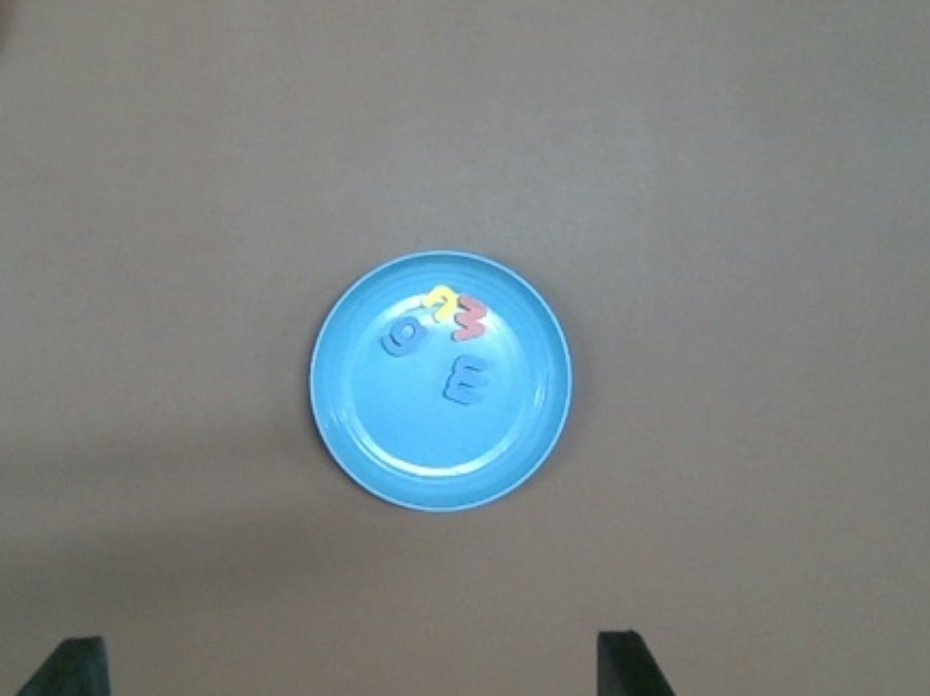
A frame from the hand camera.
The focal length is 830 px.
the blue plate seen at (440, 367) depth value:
643mm
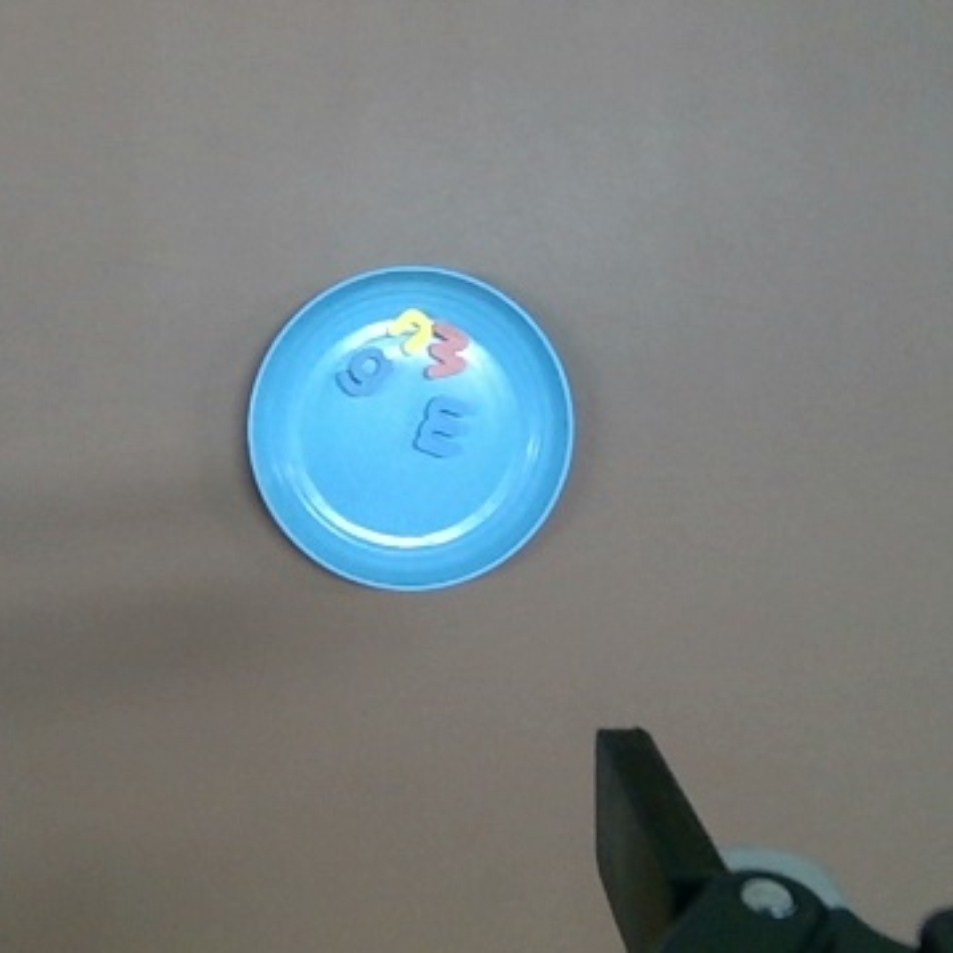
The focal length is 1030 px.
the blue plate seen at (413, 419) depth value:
643mm
